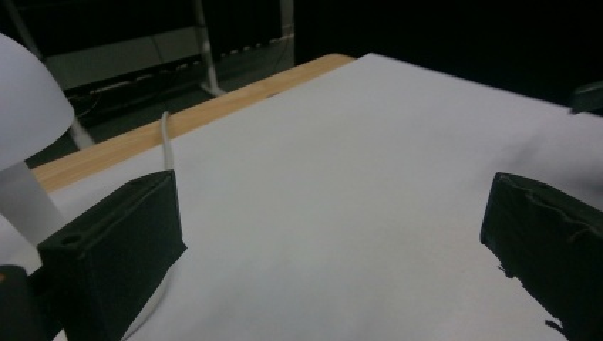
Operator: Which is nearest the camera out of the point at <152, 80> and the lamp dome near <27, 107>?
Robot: The lamp dome near <27, 107>
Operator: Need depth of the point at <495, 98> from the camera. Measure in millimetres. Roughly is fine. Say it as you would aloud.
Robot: Four hundred ninety-eight millimetres
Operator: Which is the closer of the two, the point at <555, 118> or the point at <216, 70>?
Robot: The point at <555, 118>
